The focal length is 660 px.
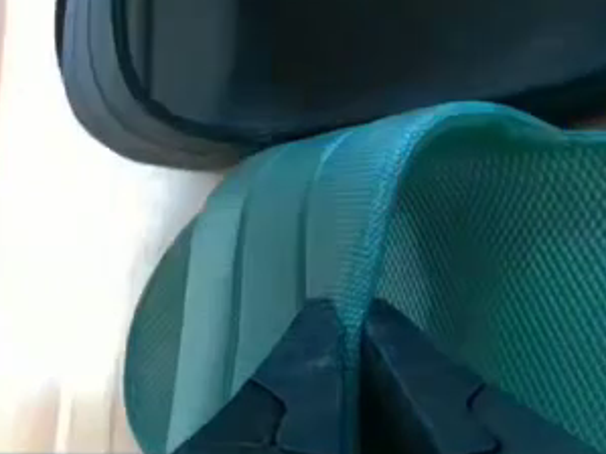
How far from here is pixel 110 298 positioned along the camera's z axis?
0.862 ft

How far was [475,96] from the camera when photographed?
157 millimetres

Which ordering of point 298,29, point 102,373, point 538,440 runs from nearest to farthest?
point 538,440 < point 298,29 < point 102,373

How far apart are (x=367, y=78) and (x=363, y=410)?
0.115 metres

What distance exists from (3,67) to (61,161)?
3.92 inches

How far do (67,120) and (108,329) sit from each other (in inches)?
4.14

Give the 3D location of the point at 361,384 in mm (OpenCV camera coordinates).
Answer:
(8, 21, 88)

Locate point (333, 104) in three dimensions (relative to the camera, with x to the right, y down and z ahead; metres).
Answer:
(0.008, -0.035, 0.189)

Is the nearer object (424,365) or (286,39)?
(424,365)

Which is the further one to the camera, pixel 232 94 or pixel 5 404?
pixel 5 404

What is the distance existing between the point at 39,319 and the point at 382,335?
9.95 inches

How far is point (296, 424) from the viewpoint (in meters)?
0.067

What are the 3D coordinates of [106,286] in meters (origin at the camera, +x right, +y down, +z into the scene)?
(-0.081, 0.025, 0.266)

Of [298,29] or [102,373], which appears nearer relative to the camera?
[298,29]

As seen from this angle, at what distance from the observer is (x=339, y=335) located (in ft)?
0.309

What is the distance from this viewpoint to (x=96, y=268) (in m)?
0.272

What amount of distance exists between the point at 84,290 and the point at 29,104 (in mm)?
115

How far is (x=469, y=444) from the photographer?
0.064 meters

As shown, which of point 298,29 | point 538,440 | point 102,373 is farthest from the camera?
point 102,373

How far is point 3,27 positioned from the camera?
365 millimetres

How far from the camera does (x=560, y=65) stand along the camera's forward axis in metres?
0.145

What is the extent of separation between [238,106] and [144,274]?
77 millimetres

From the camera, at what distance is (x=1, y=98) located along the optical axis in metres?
0.358
